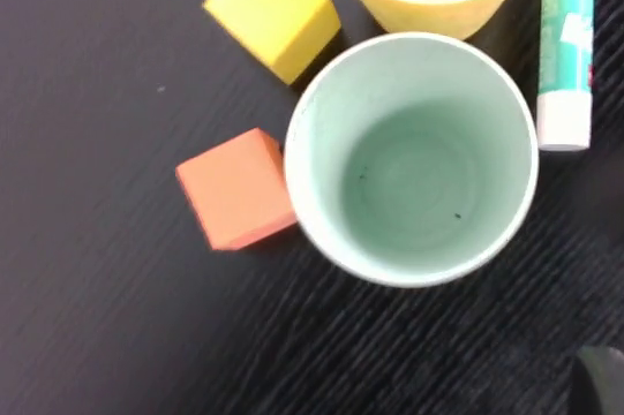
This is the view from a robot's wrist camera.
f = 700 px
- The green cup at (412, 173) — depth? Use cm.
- The camera is 28.3 cm from the green cup at (412, 173).
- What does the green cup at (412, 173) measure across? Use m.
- Somewhere near 0.072 m.
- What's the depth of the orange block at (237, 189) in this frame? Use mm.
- Roughly 271 mm.
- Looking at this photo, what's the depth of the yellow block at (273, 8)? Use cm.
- Around 27.2 cm.
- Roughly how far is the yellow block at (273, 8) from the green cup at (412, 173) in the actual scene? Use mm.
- My estimate is 84 mm.
